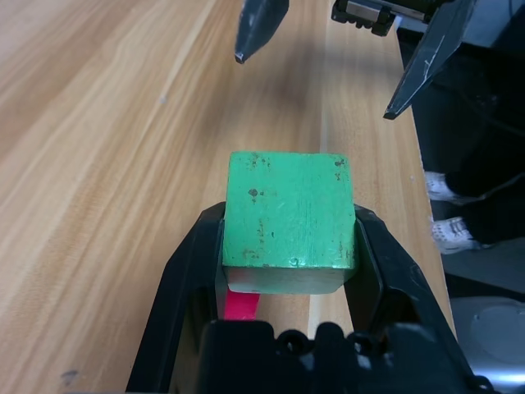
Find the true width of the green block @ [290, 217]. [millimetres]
roughly 41 mm
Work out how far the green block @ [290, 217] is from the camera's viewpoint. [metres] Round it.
roughly 0.10 m
